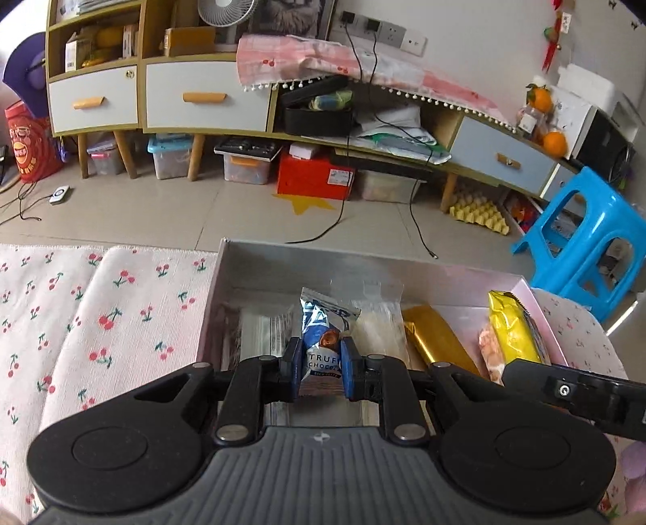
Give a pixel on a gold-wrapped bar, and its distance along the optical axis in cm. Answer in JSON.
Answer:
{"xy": [436, 339], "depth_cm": 19.6}

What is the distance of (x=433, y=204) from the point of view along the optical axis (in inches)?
41.52

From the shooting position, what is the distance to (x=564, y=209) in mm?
961

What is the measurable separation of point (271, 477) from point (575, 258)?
939mm

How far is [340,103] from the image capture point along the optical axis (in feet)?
2.247

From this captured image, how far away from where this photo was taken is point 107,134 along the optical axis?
73.2 cm

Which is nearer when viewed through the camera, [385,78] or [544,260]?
[385,78]

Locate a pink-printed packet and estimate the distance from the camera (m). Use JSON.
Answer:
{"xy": [491, 351], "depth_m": 0.189}

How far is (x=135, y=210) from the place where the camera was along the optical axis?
741 millimetres

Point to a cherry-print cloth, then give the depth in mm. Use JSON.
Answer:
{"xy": [121, 315], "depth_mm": 170}

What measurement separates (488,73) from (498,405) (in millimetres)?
1272

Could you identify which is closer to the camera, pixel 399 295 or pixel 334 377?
pixel 334 377

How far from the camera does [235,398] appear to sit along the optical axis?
7.4 centimetres

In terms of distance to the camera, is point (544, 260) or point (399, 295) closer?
point (399, 295)

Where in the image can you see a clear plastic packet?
(380, 323)

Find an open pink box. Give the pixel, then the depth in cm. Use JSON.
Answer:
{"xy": [521, 283], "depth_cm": 22.6}

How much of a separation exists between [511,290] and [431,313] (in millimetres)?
94

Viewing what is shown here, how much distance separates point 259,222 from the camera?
797 mm

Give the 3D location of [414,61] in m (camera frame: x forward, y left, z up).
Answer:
(0.835, -0.333, 0.758)

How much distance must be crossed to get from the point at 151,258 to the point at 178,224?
1.966 ft

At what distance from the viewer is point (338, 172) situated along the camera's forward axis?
85.8 centimetres

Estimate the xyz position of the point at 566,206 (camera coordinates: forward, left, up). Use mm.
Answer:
(937, -1049, 291)
